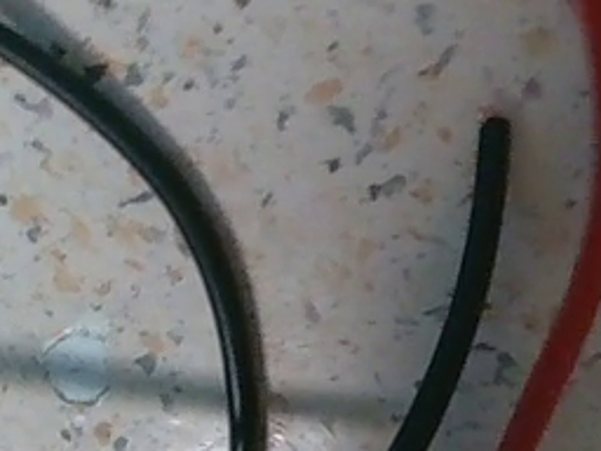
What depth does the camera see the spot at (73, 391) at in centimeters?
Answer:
Looks like 10.6 centimeters.
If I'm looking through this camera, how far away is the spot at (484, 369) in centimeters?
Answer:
9.4 centimeters, roughly.
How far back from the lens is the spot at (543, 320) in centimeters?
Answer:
The spot at (543, 320) sits about 9.2 centimeters away.
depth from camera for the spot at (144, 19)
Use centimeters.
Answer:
Its depth is about 9.6 centimeters.
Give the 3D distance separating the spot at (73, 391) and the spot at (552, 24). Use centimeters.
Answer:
Roughly 6.5 centimeters.
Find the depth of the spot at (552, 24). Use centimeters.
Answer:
It's about 8.7 centimeters away.
